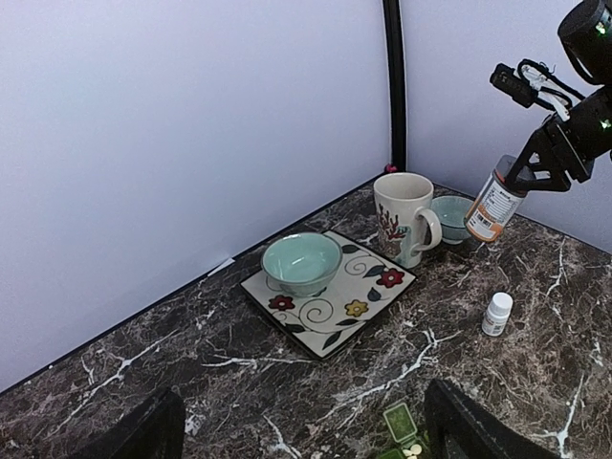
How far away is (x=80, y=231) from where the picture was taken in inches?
17.15

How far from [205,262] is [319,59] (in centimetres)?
46.5

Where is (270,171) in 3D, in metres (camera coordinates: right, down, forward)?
(-0.054, -0.116, 0.633)

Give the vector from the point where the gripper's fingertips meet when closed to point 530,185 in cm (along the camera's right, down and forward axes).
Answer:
(24.5, -10.3, 19.5)

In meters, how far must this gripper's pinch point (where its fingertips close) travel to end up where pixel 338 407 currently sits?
0.302

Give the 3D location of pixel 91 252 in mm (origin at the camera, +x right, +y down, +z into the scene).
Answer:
(-332, 35, 456)

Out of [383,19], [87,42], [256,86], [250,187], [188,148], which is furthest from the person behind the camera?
[383,19]

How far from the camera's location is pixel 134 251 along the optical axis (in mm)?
508

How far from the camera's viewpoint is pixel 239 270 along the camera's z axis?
1.925 feet

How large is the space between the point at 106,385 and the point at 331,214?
1.767ft

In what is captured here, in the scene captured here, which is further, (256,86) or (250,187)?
(250,187)

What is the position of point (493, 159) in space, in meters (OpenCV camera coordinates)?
(0.457, -0.168, 0.660)

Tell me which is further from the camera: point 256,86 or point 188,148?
point 256,86

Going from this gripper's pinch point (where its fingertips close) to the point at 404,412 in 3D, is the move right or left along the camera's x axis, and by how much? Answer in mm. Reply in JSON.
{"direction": "right", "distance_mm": 110}

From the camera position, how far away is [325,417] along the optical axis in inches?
13.37

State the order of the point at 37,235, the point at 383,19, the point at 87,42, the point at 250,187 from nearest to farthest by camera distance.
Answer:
the point at 87,42, the point at 37,235, the point at 250,187, the point at 383,19

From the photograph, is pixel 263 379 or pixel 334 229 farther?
pixel 334 229

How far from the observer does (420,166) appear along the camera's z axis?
857 millimetres

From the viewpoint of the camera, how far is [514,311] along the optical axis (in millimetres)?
408

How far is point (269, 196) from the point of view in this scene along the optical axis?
655 mm

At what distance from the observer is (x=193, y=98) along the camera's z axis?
48.4cm

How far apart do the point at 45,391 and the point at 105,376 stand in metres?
0.129

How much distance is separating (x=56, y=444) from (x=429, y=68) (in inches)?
40.58

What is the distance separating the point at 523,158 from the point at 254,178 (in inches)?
18.22

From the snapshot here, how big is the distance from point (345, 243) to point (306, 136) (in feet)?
0.789

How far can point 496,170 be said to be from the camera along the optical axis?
0.330 m

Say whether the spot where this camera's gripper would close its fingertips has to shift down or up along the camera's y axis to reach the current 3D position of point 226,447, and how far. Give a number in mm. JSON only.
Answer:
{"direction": "down", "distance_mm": 196}
